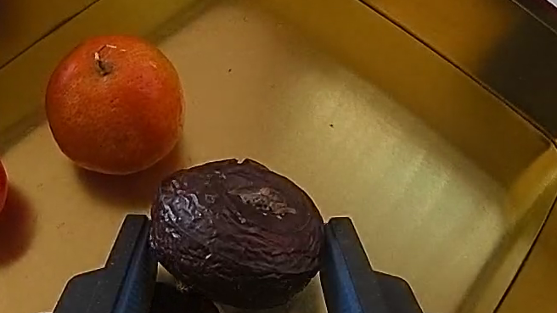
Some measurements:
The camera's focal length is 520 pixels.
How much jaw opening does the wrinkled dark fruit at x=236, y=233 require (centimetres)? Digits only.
3.8

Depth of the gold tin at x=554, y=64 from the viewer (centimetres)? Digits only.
14.7

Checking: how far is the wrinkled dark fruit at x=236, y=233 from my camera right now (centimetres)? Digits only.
10.3

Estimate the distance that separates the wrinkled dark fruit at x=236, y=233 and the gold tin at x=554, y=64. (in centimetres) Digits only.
11.9

